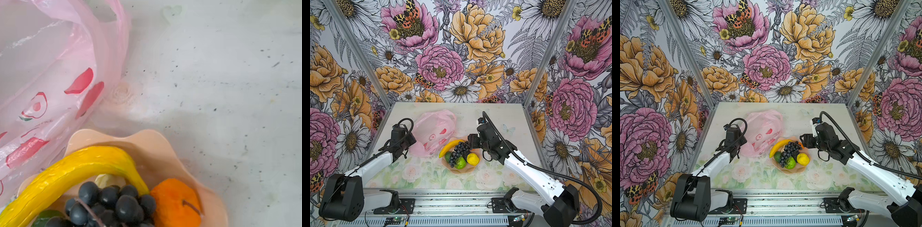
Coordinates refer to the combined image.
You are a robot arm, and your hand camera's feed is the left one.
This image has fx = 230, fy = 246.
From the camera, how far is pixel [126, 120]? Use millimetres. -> Close to 349 millimetres.
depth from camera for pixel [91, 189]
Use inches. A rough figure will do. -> Somewhere near 8 inches.
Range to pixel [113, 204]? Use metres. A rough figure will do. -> That's 0.19 metres.
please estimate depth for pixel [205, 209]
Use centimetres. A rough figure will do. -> Pixel [205, 209] sits about 23 centimetres away.
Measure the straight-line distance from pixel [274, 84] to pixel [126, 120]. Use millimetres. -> The distance is about 205 millimetres.
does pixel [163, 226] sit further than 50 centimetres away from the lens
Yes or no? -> no
